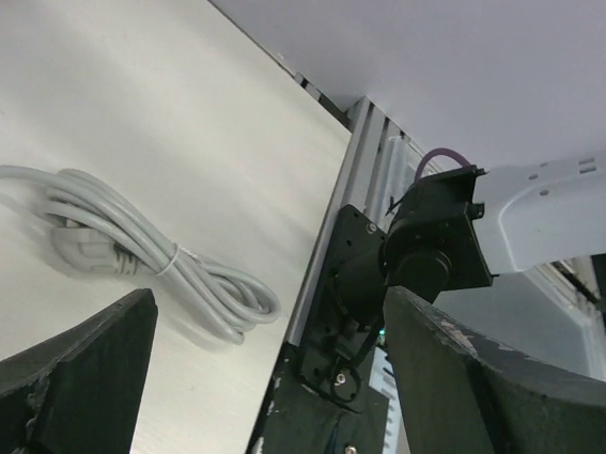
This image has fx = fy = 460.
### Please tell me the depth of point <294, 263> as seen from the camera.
The depth is 0.403 meters.

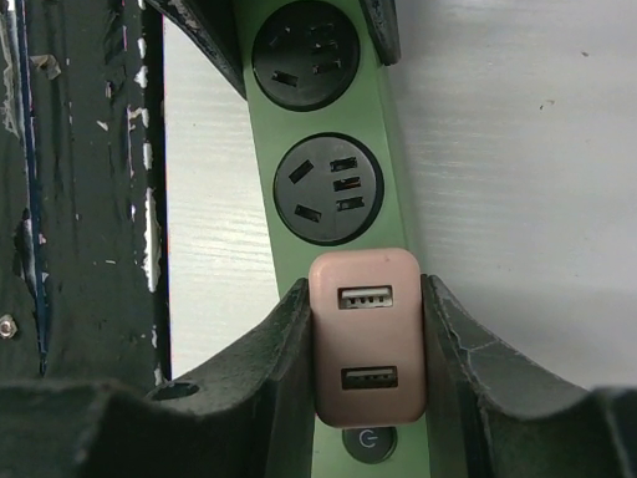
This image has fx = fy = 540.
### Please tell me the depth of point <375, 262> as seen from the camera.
The depth is 0.126 meters.

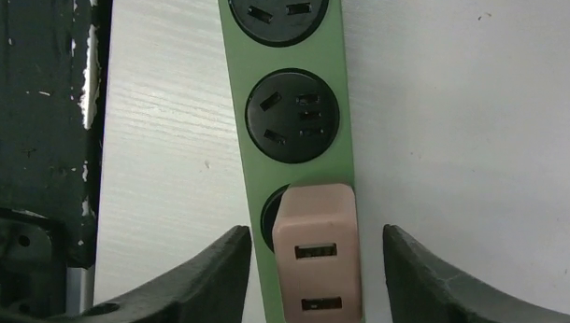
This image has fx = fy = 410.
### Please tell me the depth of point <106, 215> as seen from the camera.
The depth is 0.213 meters.

